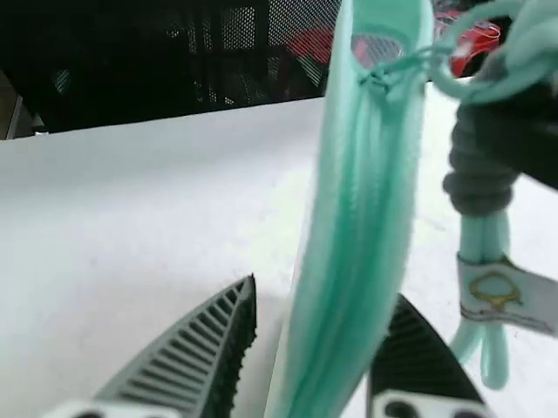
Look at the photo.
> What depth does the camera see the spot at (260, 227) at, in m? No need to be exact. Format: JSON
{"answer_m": 0.35}
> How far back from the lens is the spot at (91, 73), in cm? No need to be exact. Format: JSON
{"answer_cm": 56}
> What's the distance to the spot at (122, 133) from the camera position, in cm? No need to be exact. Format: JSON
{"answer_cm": 47}
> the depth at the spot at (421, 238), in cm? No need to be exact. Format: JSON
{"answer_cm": 35}
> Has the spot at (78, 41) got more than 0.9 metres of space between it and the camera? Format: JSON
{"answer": false}
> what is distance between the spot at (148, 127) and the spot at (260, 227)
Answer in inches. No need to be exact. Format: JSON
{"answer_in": 9}
